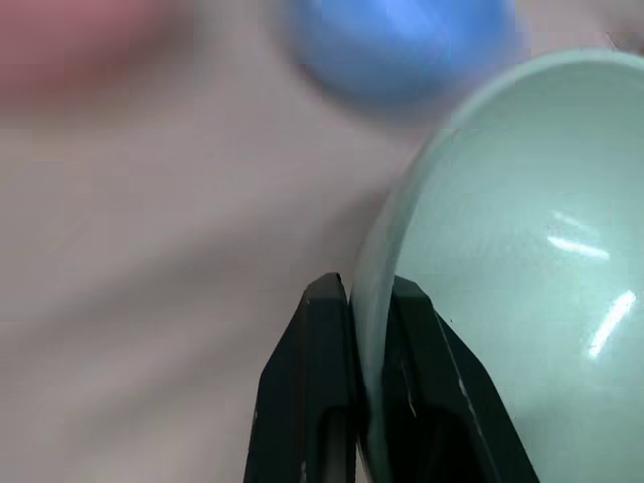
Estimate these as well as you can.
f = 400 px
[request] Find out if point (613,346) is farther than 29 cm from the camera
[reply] No.
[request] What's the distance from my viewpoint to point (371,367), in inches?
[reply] About 2.5 in.
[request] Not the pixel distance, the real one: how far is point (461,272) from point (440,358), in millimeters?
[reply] About 63 mm.
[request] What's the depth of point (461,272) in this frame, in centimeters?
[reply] About 12.0 cm.
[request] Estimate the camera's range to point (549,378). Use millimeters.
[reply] About 133 mm.
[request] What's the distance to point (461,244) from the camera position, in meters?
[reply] About 0.119 m.
